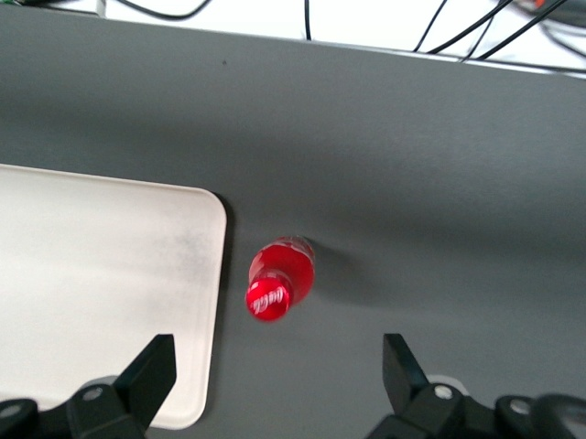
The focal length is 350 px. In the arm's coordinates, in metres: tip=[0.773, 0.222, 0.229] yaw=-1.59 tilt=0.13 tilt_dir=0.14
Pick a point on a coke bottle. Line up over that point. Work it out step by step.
Coke bottle: pixel (279, 278)
Where the gripper would land: (282, 311)
Offset right in the picture ≈ -0.001 m
Offset up in the picture ≈ 0.018 m
Picture right, in the arm's axes = (cos(yaw), sin(yaw)) = (cos(-1.59), sin(-1.59)) = (-0.019, -1.000)
Picture up, in the arm's axes = (-sin(yaw), cos(yaw)) = (1.000, -0.019)
Move = offset right × picture right + offset up × picture up = -0.001 × (-0.019, -1.000) + 0.018 × (1.000, -0.019) = (0.018, 0.001) m
New position = tip + move = (0.773, 0.222) + (0.018, 0.001) = (0.791, 0.223) m
Length of the move = √(0.018² + 0.001²) = 0.018 m
Already lined up (within 0.02 m)? 0.018 < 0.02, so yes
